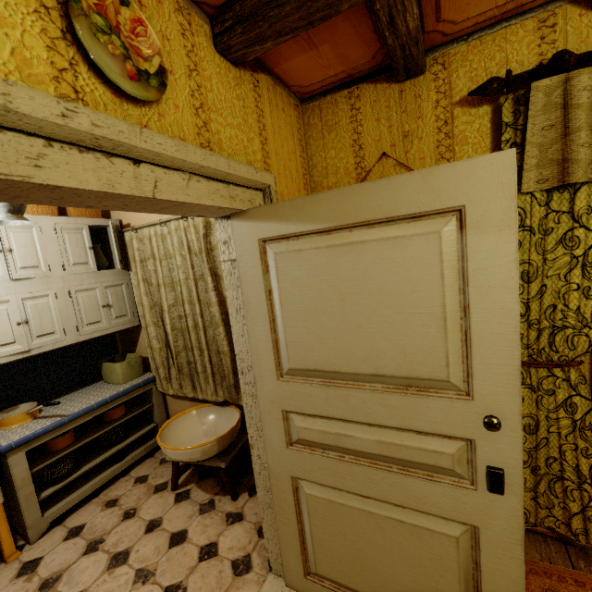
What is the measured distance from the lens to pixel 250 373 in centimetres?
157

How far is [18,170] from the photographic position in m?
0.65

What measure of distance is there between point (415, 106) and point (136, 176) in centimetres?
163

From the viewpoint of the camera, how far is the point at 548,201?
1.46m

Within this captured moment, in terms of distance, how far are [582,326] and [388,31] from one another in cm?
167

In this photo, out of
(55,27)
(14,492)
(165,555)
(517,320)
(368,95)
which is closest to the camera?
(55,27)

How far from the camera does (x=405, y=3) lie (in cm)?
117

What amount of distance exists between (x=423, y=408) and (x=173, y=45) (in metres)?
1.66

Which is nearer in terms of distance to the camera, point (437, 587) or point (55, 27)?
point (55, 27)

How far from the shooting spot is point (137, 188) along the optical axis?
89 cm

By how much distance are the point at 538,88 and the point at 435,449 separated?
166 cm

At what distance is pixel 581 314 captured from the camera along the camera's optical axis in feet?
4.79

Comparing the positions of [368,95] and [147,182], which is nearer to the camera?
[147,182]

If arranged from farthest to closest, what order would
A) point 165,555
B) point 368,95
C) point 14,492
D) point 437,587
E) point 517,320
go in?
point 14,492
point 165,555
point 368,95
point 437,587
point 517,320

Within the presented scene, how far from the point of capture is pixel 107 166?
818 millimetres

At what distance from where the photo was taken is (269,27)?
1191 mm

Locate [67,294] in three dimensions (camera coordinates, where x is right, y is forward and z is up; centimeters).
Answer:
(-202, 262, 1)

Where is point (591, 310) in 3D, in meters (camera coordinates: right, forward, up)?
(1.45, 1.45, -0.07)

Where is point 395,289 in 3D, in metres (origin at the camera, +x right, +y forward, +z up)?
(0.38, 1.13, 0.03)

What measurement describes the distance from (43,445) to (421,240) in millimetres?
3221

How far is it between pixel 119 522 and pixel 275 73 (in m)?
3.36

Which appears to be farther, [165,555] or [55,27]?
[165,555]

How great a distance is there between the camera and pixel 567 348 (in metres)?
1.50
